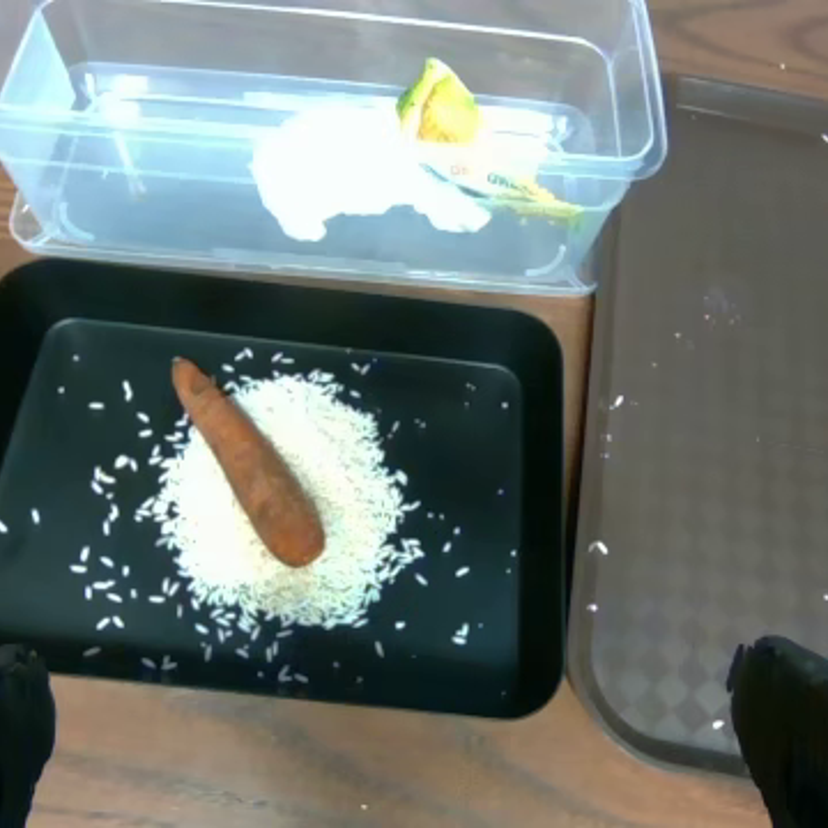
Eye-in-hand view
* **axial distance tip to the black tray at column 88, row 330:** 29.4 centimeters.
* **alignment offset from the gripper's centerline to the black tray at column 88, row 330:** 15.5 centimeters to the left, 5.8 centimeters down.
